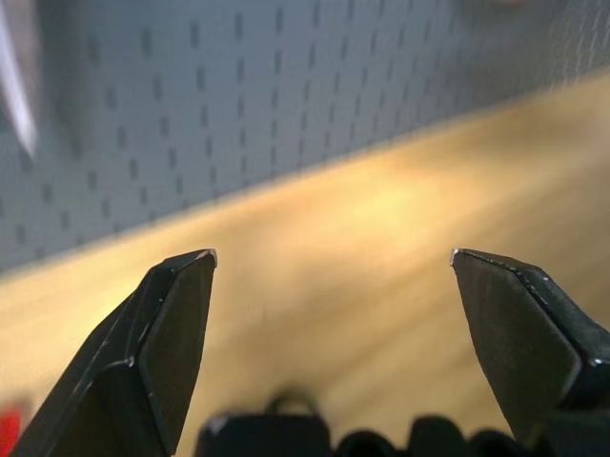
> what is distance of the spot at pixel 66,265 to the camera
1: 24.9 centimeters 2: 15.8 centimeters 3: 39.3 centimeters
1
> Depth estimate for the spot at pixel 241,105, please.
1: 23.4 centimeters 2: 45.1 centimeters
1
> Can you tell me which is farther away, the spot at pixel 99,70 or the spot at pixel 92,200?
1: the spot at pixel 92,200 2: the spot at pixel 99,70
1
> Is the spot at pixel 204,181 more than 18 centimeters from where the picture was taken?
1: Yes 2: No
1
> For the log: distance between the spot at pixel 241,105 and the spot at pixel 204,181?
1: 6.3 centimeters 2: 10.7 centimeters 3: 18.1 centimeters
1
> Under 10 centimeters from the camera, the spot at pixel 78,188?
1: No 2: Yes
1
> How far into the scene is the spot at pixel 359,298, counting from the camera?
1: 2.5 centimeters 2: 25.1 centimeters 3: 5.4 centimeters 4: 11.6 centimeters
2
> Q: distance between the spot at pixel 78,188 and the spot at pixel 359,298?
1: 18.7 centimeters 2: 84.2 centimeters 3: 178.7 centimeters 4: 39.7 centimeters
1
